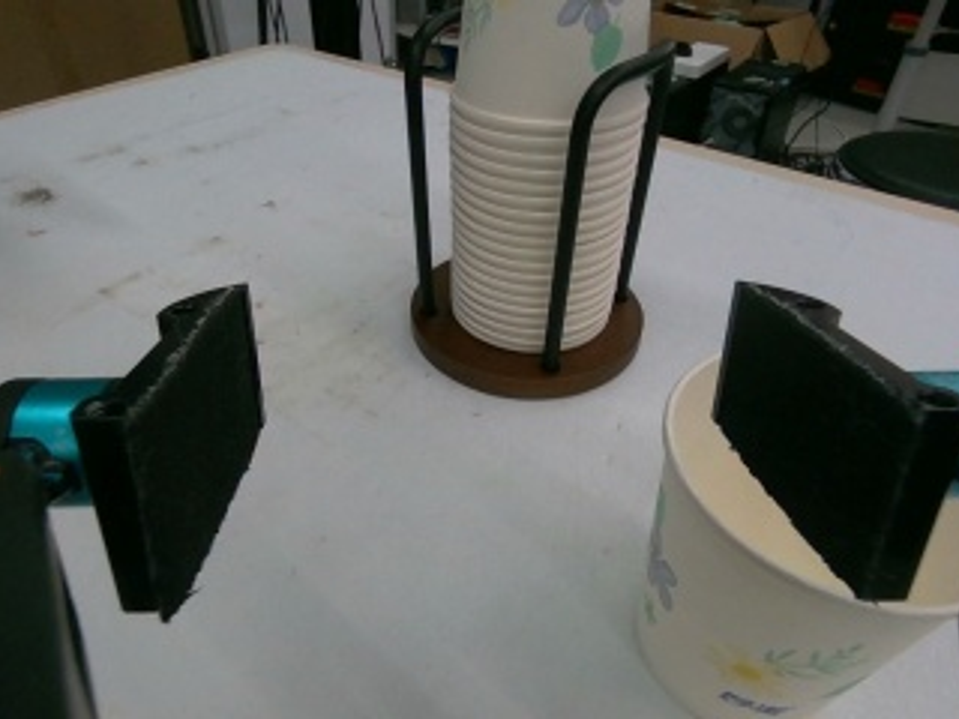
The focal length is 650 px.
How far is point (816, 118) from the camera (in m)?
2.384
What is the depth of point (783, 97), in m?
1.649
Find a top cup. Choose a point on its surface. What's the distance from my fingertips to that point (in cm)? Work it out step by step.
Where the fingertips would meet: at (488, 396), depth ≈ 11.2 cm
Top cup: at (540, 46), depth ≈ 20.3 cm
Forward = object depth − fingertip depth = 20.3 − 11.2 = 9.1 cm
Right of the fingertips ≈ 2.4 cm
Down from the fingertips ≈ -10.4 cm
Straight-line distance = √(forward² + right² + down²) = √(9.1² + 2.4² + (-10.4)²) = 14.0 cm
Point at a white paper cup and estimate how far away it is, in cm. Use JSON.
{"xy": [762, 639], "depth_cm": 13.7}
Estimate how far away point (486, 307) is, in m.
0.271
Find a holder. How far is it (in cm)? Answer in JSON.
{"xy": [504, 372], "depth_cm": 26.8}
